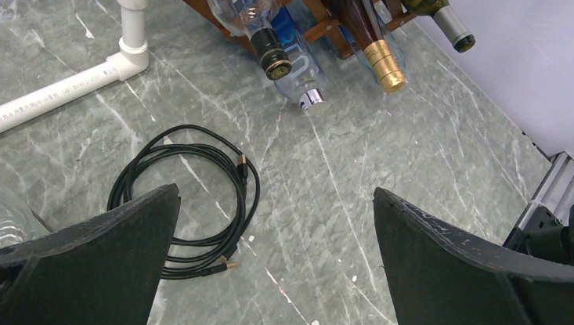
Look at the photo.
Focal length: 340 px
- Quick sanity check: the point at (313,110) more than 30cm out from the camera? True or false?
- true
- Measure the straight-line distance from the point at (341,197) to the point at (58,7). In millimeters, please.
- 478mm
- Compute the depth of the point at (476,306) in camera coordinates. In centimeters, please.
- 6.9cm
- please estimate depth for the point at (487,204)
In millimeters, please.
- 567mm
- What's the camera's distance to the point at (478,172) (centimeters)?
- 59.4cm
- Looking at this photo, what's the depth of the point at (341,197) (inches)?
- 18.9in
